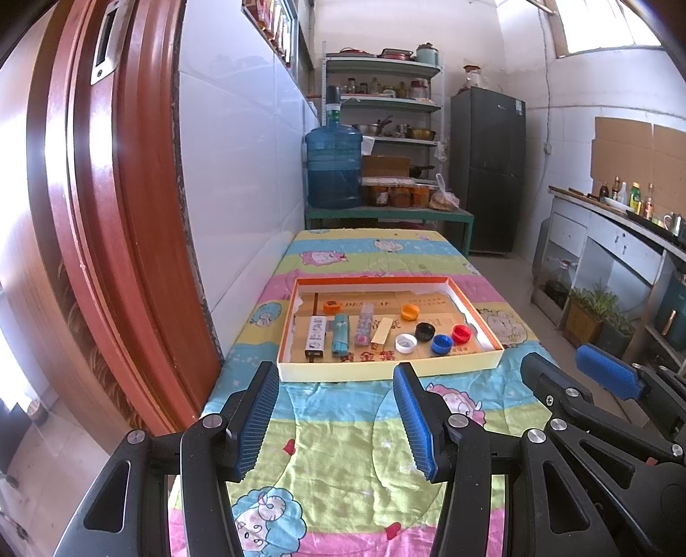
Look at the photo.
Question: Which one is more distant from the lens: the point at <514, 245> or the point at <515, 124>?
Answer: point at <514, 245>

Question: Can you tell how far the point at <192, 266> is from the camera? Measure in feet. Digits only.
Answer: 0.9

Question: Please tell me the depth of the point at <429, 210> as seen from the camera. Measure in feet. Digits only.
Answer: 4.1

Question: In three-dimensional space, how far apart are the point at <171, 95> and the point at <192, 266>? Measure in feet. Digits only.
Answer: 0.7

Question: Find the distance between the point at <171, 95> and the camera. Measure in feet. Digits only.
Answer: 0.6

